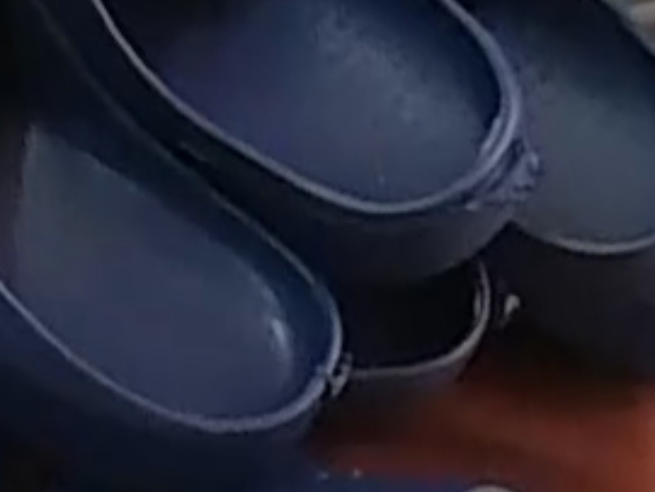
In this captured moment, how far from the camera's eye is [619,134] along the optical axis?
0.573 metres

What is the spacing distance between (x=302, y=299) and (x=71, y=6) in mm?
113

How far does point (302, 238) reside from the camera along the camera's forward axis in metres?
0.463

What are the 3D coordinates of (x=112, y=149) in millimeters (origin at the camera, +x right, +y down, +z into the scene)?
(-68, -31, 476)

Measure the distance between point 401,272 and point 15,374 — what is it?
0.403 feet

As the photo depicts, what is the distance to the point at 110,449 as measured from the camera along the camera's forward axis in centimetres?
44.7

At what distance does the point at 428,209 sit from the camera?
17.43 inches

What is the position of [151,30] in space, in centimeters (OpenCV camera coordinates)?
(-5.3, -6.5, 45.7)

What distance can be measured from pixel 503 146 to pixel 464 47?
0.167ft

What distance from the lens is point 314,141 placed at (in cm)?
46.4

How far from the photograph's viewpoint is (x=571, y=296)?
60.6cm

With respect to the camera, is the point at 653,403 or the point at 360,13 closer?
the point at 360,13

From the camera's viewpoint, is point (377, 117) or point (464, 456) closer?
point (377, 117)

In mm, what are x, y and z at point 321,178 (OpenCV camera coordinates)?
(-2, -20, 449)

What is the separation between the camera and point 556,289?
603mm

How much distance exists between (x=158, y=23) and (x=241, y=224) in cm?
6.7

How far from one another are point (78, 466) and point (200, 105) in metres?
0.116

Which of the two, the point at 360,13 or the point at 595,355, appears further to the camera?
the point at 595,355

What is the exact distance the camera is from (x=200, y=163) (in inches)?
18.32

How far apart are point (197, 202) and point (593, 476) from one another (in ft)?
0.729

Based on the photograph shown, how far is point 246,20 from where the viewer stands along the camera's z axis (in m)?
0.481
